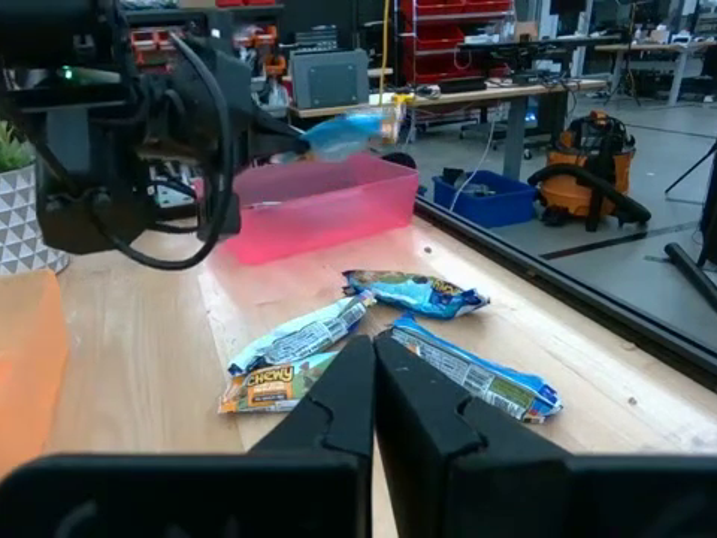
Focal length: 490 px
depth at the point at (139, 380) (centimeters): 36.4
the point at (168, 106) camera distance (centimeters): 33.2
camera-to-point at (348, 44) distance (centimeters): 480.1
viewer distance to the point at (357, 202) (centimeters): 59.3
